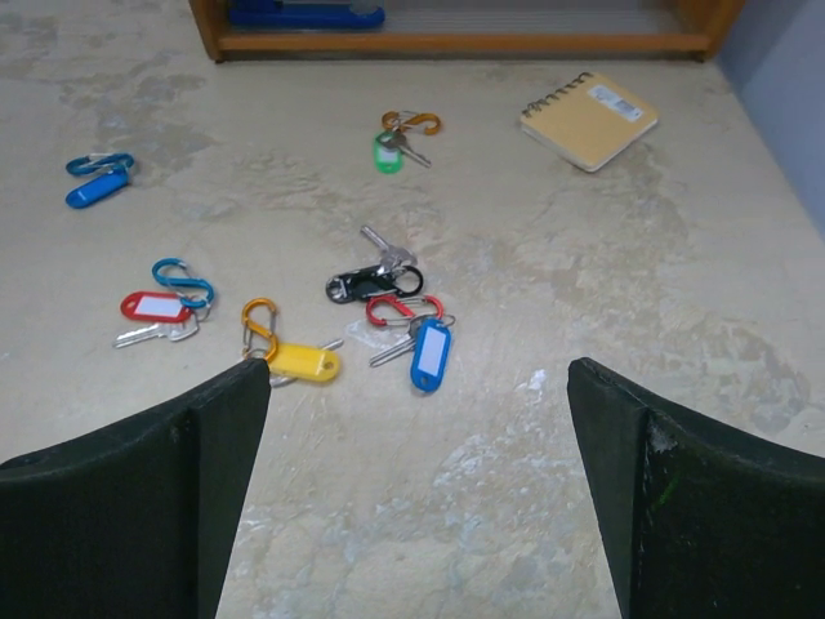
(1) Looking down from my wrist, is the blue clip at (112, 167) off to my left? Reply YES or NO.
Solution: YES
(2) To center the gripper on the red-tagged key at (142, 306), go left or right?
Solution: To line up with the red-tagged key at (142, 306), the gripper must shift left.
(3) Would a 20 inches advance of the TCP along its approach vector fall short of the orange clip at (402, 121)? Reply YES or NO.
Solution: NO
